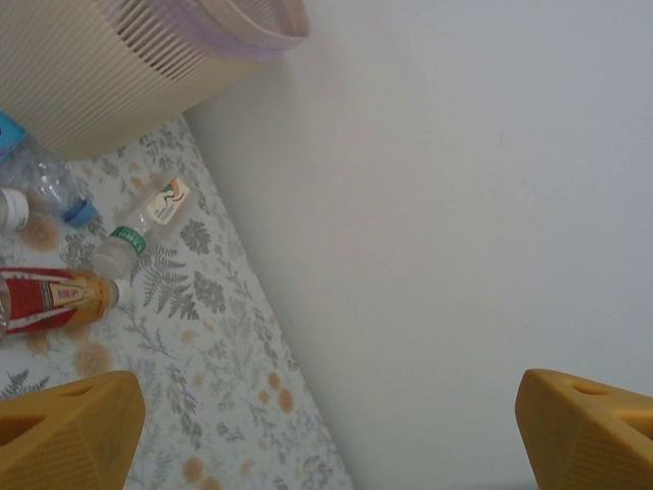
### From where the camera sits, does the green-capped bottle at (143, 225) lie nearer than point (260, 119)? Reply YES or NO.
YES.

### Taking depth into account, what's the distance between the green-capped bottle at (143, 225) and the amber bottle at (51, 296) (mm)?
Close to 152 millimetres.

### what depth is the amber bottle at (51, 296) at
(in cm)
35.2 centimetres.

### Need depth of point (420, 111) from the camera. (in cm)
The depth is 62.8 centimetres.

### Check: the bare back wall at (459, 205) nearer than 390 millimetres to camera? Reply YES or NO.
NO.

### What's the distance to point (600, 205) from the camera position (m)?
I'd say 0.565 metres.

